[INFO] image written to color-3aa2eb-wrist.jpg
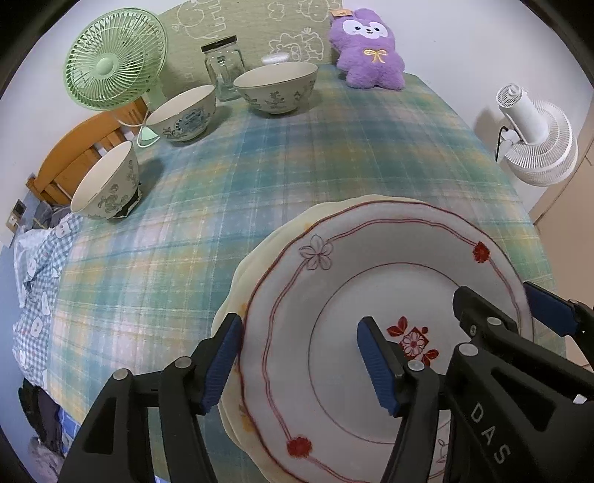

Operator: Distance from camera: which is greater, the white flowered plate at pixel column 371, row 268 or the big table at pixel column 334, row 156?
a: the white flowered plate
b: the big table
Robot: b: the big table
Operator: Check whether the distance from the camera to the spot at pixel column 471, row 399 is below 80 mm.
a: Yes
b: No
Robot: a: Yes
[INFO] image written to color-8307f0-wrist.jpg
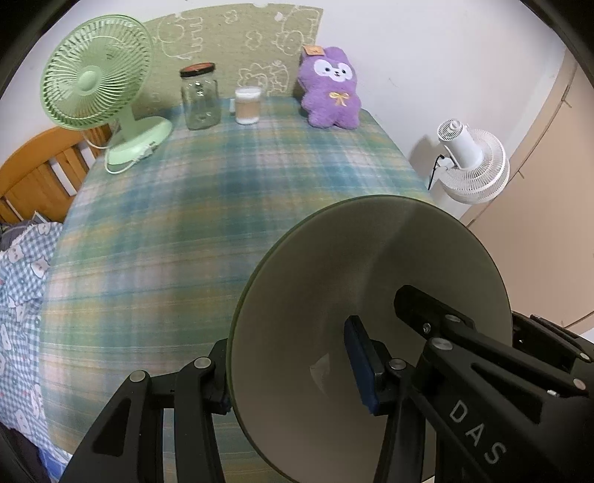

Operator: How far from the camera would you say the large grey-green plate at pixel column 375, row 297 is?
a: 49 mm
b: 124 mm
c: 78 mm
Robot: b: 124 mm
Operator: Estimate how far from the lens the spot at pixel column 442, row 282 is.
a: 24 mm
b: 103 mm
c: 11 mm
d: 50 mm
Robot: b: 103 mm
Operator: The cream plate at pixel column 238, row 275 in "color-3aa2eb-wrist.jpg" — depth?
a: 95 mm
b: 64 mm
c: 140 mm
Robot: c: 140 mm
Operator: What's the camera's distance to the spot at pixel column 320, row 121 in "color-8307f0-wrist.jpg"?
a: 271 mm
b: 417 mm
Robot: b: 417 mm
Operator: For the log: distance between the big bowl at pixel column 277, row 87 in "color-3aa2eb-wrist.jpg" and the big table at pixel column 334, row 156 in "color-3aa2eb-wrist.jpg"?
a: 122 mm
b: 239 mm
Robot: a: 122 mm
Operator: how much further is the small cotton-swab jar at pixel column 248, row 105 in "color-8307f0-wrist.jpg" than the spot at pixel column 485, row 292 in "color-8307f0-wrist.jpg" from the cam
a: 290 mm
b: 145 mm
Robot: a: 290 mm
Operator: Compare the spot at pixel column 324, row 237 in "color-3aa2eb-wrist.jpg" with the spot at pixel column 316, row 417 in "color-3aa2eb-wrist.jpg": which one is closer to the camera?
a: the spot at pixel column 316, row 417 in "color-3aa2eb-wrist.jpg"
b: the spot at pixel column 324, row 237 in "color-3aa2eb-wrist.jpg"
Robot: a: the spot at pixel column 316, row 417 in "color-3aa2eb-wrist.jpg"
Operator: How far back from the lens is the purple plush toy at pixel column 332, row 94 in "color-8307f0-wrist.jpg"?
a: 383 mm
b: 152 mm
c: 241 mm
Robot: a: 383 mm
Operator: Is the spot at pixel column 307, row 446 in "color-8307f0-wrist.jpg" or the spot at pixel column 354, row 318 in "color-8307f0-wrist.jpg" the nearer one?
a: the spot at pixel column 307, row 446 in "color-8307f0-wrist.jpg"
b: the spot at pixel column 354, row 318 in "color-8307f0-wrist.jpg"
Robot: a: the spot at pixel column 307, row 446 in "color-8307f0-wrist.jpg"
